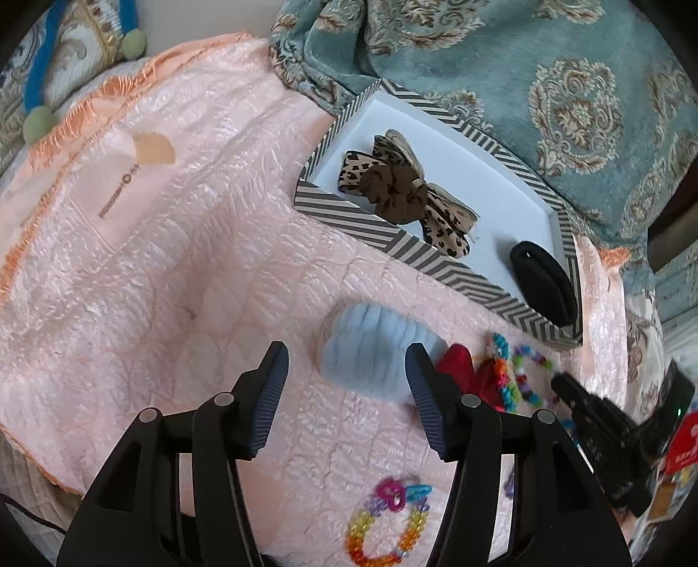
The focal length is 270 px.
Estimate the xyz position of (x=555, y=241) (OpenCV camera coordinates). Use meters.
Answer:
(0.304, -0.064, 0.299)

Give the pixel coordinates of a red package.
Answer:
(680, 453)

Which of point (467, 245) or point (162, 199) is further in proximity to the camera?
point (467, 245)

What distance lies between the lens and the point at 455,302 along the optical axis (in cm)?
21.3

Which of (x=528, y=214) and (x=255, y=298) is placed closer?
(x=255, y=298)

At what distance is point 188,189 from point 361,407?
0.187m

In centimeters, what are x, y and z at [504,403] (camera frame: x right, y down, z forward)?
(12.9, 9.5, 17.4)

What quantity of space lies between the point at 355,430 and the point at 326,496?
4.8cm

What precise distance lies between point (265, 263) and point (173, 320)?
0.071 m

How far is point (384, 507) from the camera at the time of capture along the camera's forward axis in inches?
5.05

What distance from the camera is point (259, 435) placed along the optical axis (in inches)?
2.78

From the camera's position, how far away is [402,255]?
20.3cm

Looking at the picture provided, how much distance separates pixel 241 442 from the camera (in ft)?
0.202

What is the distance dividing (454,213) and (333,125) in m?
0.129

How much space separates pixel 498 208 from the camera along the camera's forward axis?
0.282m

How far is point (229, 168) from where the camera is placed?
17.4cm

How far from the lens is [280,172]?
0.205m

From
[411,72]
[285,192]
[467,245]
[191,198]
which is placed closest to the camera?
[191,198]
